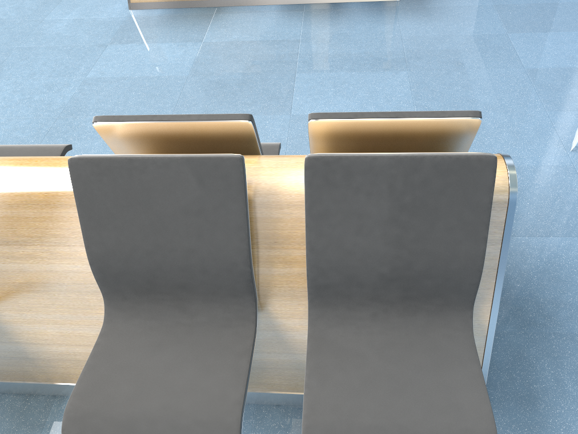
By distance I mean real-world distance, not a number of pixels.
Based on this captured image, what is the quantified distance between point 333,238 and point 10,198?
0.98 meters

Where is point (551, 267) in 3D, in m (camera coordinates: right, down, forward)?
(1.10, 0.21, 2.13)

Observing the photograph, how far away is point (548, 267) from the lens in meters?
2.13

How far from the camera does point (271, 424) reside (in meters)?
1.73

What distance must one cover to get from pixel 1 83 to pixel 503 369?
3.62 meters

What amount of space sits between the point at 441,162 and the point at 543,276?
1.11m

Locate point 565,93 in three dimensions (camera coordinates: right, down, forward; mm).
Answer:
(1650, -737, 3029)

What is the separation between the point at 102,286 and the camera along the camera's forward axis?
157cm

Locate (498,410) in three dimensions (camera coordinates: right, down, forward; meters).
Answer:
(0.71, 0.66, 1.72)

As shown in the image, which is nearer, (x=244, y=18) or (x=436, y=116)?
(x=436, y=116)

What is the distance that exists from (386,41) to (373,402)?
2.92 m

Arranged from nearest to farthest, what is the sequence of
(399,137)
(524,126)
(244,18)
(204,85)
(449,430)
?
(449,430)
(399,137)
(524,126)
(204,85)
(244,18)

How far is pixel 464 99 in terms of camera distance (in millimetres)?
3050

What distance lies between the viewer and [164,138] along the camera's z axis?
1.58 meters

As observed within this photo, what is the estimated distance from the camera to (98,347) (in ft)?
5.07

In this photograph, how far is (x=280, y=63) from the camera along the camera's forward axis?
11.5 ft

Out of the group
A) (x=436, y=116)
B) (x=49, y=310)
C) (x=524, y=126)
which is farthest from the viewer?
(x=524, y=126)

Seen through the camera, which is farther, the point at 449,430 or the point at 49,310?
the point at 49,310

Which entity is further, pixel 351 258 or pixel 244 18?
pixel 244 18

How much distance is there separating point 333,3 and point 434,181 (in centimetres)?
329

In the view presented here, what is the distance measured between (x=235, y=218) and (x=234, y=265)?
0.50 feet

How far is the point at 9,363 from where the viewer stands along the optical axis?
1817 mm

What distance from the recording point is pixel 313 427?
131 centimetres
